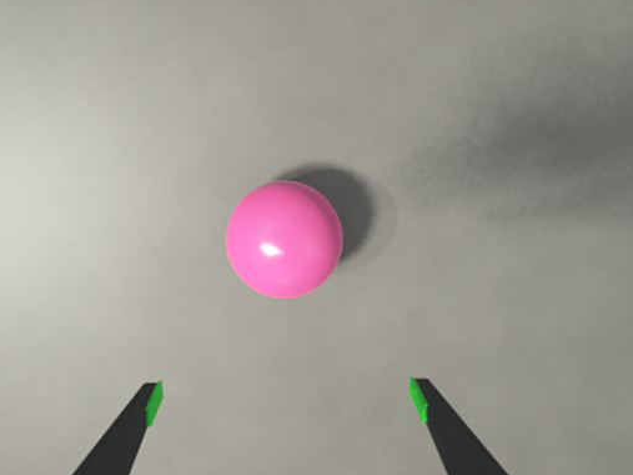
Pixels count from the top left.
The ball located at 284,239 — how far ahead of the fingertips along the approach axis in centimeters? 11.0 cm
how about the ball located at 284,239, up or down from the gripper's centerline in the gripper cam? up
